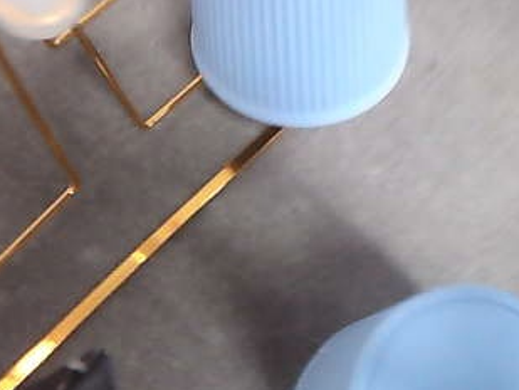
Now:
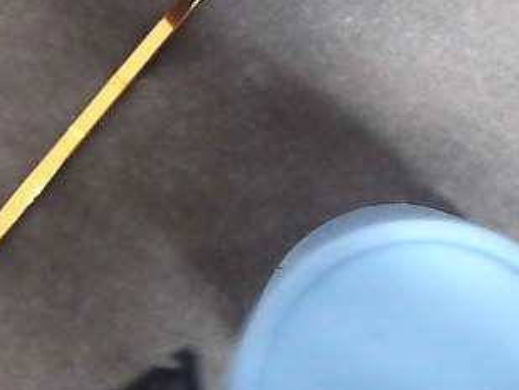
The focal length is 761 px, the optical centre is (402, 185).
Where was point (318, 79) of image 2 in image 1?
[350, 214]
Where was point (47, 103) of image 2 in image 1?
[136, 214]
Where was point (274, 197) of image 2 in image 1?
[308, 302]
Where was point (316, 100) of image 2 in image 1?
[347, 229]
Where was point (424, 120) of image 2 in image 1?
[429, 252]
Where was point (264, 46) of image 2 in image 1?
[310, 185]
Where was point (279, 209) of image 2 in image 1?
[312, 312]
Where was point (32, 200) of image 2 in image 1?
[114, 290]
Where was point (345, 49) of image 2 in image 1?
[372, 193]
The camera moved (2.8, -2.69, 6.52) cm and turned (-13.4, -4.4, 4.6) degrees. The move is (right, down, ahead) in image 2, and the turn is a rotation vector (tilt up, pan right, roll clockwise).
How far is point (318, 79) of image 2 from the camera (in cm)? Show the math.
Same point in image 1: (350, 214)
Lens distortion: small
Without the rotation = (350, 214) rotated by (13.4, 4.4, -4.6) degrees = (404, 36)
Disparity in x = 404 - 318 = 86 px
Pixels from centre = 404 - 402 = 2 px
Depth = (focal length * move right - pixels from centre * move ahead) / disparity = (761 * 2.8 - 2 * 6.52) / 86 = (2130.8 - 13.04) / 86 = 2117.76 / 86 = 24.6 cm
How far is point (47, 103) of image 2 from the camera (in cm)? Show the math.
Same point in image 1: (136, 214)
Lens distortion: small
Without the rotation = (136, 214) rotated by (13.4, 4.4, -4.6) degrees = (193, 55)
Disparity in x = 193 - 47 = 146 px
Pixels from centre = 193 - 402 = -209 px
Depth = (focal length * move right - pixels from centre * move ahead) / disparity = (761 * 2.8 - (-209) * 6.52) / 146 = (2130.8 - (-1362.68)) / 146 = 3493.48 / 146 = 23.9 cm
